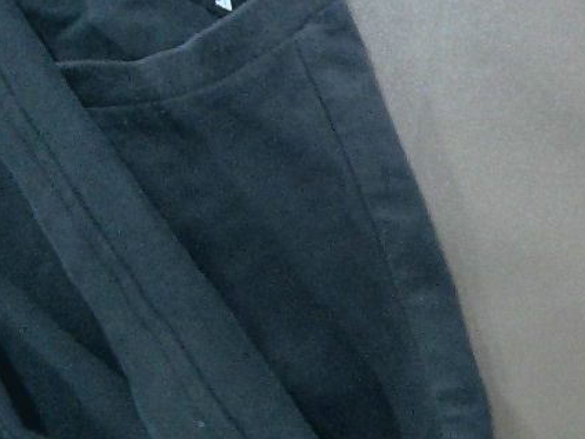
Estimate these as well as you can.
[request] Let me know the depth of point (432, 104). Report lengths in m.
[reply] 0.175 meters
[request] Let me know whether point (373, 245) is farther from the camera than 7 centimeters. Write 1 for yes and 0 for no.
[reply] 1
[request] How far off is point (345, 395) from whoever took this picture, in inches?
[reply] 6.7 inches
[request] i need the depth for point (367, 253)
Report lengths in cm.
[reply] 17.1 centimeters
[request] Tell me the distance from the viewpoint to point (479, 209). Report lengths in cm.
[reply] 16.7 centimeters
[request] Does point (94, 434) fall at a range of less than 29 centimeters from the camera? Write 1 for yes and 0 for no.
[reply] 1
